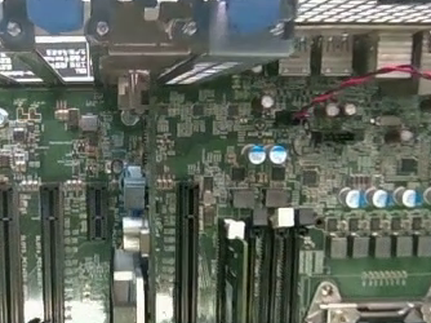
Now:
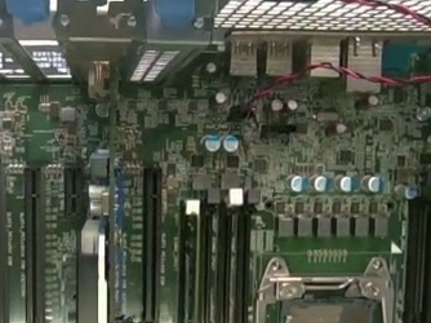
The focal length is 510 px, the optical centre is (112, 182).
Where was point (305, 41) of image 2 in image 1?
[368, 36]
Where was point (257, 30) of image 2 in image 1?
[317, 24]
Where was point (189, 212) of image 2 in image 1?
[231, 236]
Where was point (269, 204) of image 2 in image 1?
[319, 221]
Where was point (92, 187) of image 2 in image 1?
[127, 219]
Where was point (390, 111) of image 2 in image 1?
out of view
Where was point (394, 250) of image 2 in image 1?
out of view
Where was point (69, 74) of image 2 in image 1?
[90, 76]
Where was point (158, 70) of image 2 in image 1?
[202, 76]
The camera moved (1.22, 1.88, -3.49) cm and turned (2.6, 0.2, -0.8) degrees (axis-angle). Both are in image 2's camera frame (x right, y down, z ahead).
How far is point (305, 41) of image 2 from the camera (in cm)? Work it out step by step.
Same point in image 1: (368, 36)
Lens distortion: small
Without the rotation = (368, 36) rotated by (-2.6, -0.2, 0.8) degrees = (365, 64)
Shift in x = 365 - 305 = 60 px
Pixels from centre = 365 - 112 = 253 px
Depth = (focal length · move right - pixels from centre · move ahead) / shift = (510 · 1.22 - 253 · (-3.49)) / 60 = (622.2 - (-882.97)) / 60 = 1505.17 / 60 = 25.1 cm
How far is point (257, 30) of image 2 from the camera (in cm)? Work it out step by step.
Same point in image 1: (317, 24)
Lens distortion: small
Without the rotation = (317, 24) rotated by (-2.6, -0.2, 0.8) degrees = (314, 52)
Shift in x = 314 - 257 = 57 px
Pixels from centre = 314 - 112 = 202 px
Depth = (focal length · move right - pixels from centre · move ahead) / shift = (510 · 1.22 - 202 · (-3.49)) / 57 = (622.2 - (-704.98)) / 57 = 1327.18 / 57 = 23.3 cm
